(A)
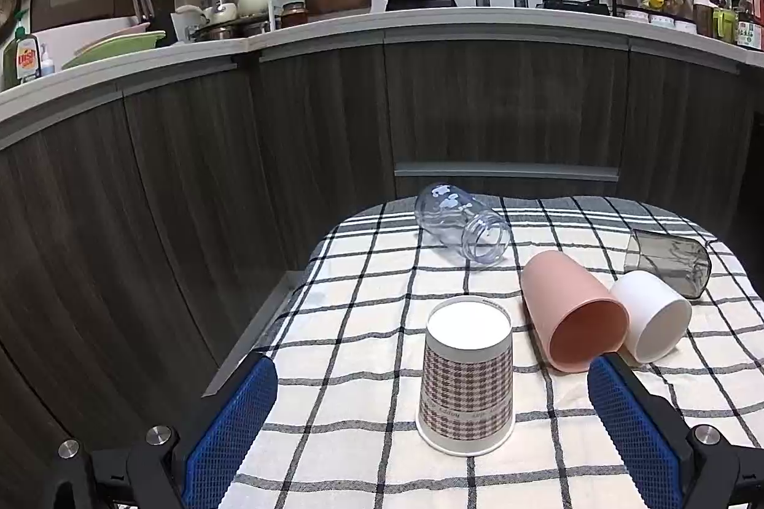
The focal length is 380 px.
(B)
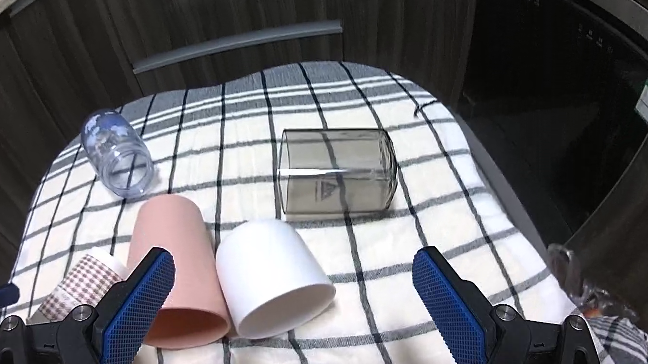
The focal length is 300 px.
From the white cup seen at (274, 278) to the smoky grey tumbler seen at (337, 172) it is 4.0 inches.
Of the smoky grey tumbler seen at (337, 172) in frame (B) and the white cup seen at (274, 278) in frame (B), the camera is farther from the smoky grey tumbler.
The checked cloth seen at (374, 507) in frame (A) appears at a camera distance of 7.5 inches.
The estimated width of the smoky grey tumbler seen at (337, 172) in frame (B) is 3.6 inches.
